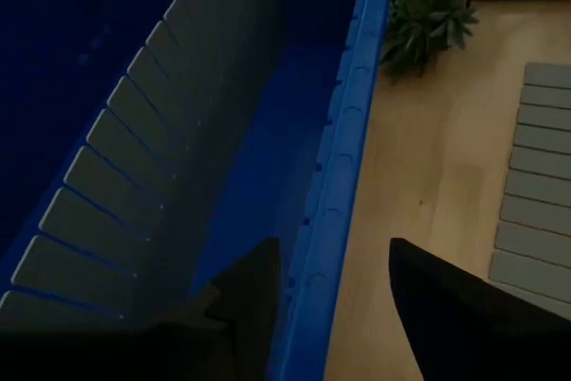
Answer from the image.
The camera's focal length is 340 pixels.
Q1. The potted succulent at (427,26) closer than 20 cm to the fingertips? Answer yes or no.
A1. no

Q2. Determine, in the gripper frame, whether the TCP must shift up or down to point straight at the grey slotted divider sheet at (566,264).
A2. down

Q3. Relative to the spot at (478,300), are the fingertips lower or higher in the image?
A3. higher

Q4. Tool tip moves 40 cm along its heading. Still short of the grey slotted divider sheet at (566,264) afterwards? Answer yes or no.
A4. no

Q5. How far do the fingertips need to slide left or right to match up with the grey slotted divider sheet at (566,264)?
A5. right: 8.9 in

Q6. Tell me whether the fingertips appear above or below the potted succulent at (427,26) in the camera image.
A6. below

